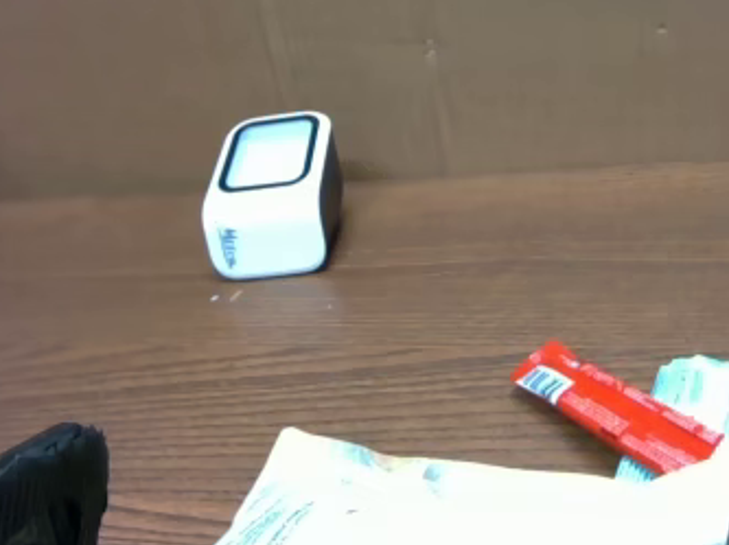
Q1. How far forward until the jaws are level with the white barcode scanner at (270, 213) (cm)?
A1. The white barcode scanner at (270, 213) is 39 centimeters ahead.

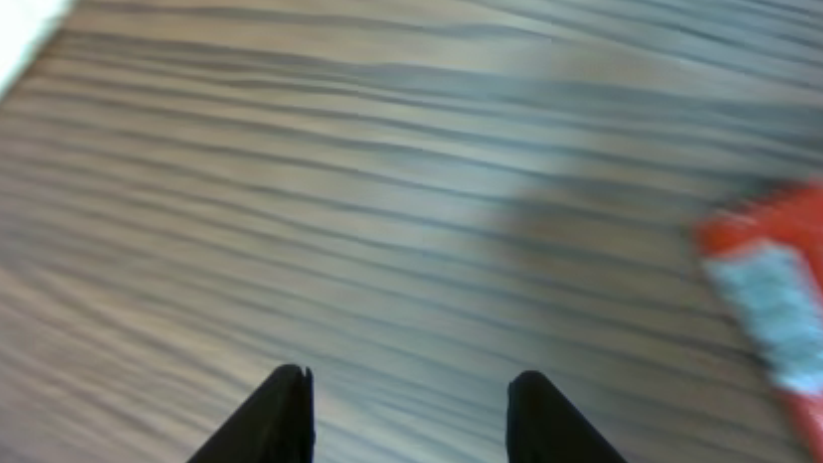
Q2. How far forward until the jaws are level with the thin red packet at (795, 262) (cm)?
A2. The thin red packet at (795, 262) is 5 centimeters ahead.

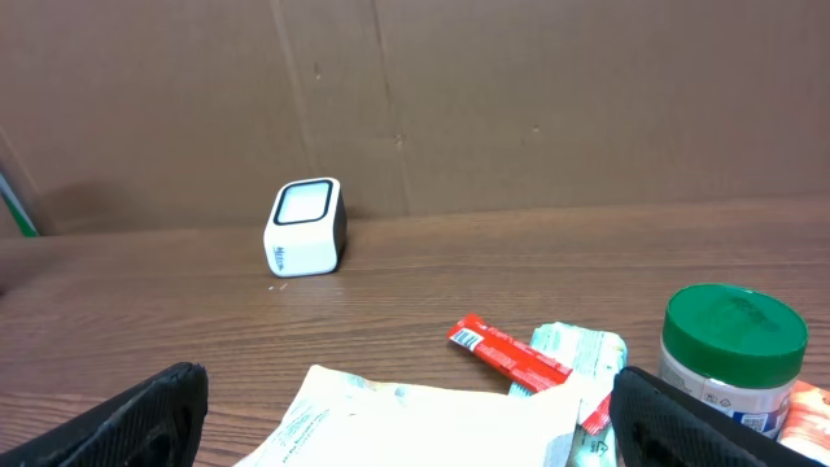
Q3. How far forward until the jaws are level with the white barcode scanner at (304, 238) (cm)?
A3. The white barcode scanner at (304, 238) is 39 centimeters ahead.

